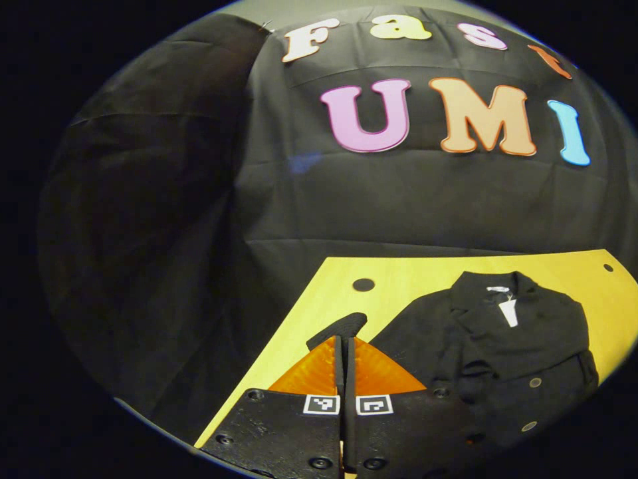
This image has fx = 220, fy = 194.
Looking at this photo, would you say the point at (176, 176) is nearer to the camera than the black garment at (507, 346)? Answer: no
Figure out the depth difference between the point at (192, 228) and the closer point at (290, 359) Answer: That's about 10.5 inches.
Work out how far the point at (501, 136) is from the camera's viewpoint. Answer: Its depth is about 14.3 inches.
